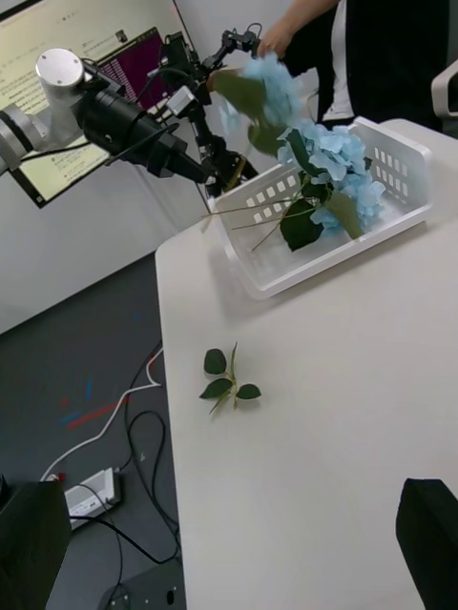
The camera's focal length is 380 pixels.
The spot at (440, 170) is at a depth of 29 inches.
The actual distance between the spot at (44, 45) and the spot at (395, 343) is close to 75 inches.
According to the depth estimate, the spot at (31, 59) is 63 inches from the camera.
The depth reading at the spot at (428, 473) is 16 inches.
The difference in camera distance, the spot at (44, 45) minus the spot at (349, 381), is 43 inches.
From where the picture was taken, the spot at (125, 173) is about 91 inches away.
